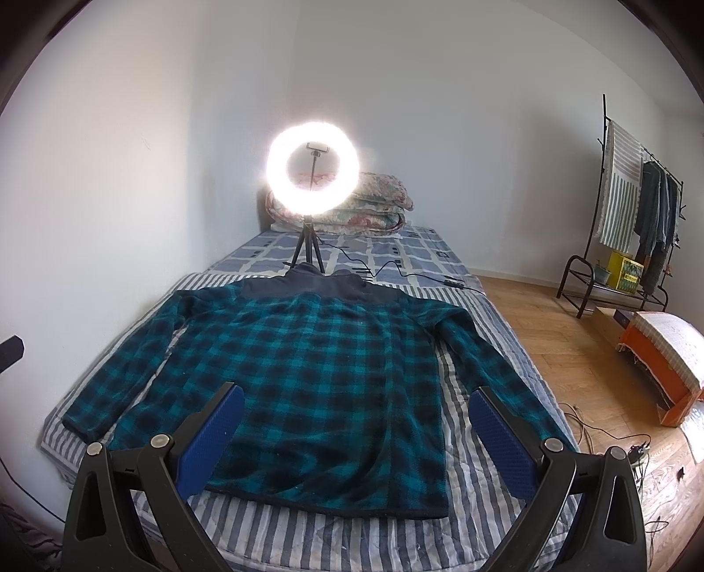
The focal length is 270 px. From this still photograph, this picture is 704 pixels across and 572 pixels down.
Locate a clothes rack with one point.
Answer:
(602, 165)

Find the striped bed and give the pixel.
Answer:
[334,532]

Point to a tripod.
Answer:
(313, 167)

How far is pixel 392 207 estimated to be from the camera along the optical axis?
4.176ft

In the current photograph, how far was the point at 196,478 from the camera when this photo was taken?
6.4cm

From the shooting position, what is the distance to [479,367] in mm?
436

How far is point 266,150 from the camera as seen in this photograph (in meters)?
1.338

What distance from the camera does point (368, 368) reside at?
1.540ft

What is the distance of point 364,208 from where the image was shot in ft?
4.225

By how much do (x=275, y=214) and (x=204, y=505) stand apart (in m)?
1.276

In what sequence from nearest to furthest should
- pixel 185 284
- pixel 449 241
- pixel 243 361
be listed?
pixel 243 361, pixel 185 284, pixel 449 241

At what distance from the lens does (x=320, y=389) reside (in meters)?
0.418

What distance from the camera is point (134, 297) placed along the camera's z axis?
0.552m

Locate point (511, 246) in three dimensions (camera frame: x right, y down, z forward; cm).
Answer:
(131.4, -46.4, 191.7)

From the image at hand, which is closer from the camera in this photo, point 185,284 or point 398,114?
point 185,284

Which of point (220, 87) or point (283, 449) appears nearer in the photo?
point (283, 449)

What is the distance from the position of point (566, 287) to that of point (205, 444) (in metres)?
2.695

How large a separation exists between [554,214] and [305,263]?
214.9 centimetres

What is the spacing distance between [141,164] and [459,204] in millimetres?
1942

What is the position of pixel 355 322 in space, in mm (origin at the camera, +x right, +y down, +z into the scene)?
(8, 43, 599)
